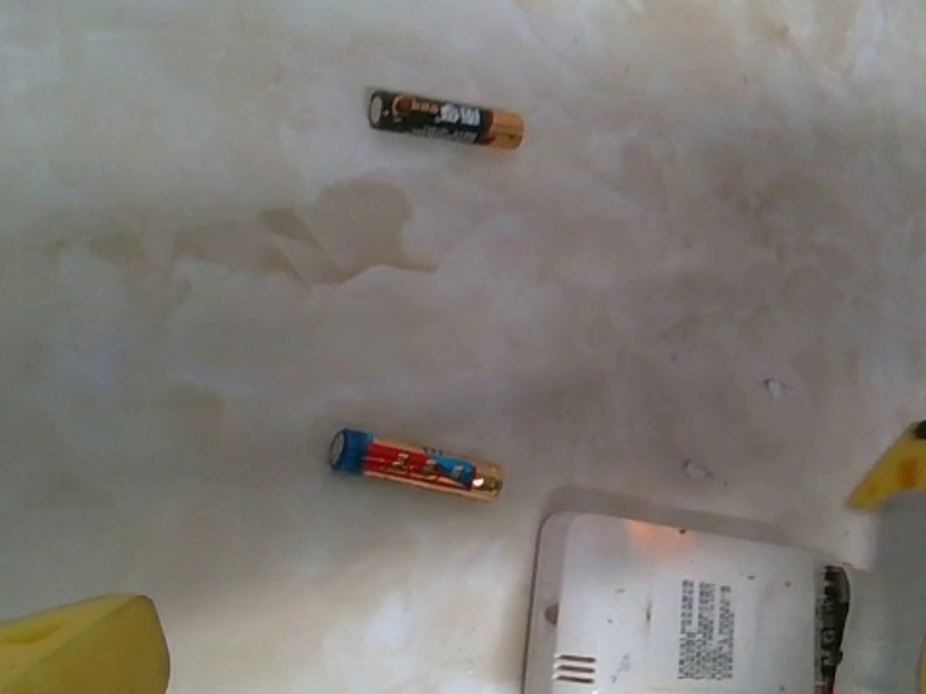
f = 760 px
To line up with the remote control near (685, 623), the gripper must shift right.
For the fingertips to be even with the remote control near (685, 623), the arm must advance 0.084 m.
